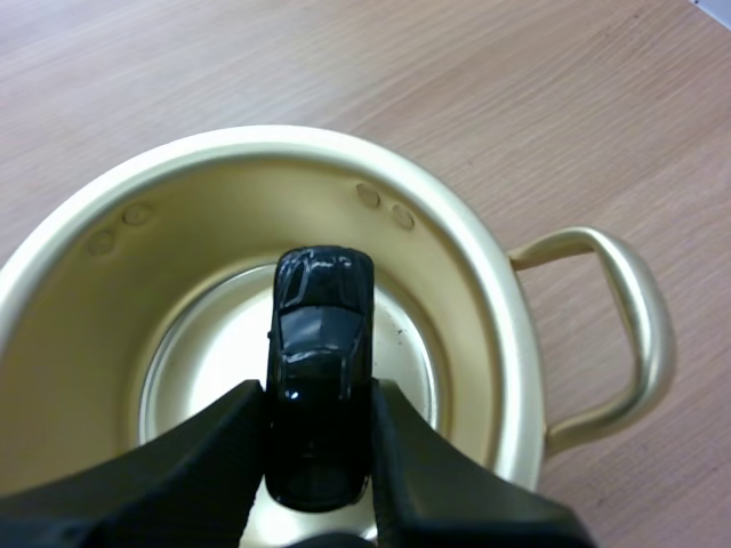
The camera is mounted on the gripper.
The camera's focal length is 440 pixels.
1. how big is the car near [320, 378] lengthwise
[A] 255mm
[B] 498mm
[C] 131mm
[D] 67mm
[D] 67mm
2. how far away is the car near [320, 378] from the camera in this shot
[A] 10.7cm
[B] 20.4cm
[A] 10.7cm
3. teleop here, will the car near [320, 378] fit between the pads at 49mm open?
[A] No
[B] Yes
[B] Yes
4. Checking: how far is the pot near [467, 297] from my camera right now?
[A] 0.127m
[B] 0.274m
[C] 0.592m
[A] 0.127m
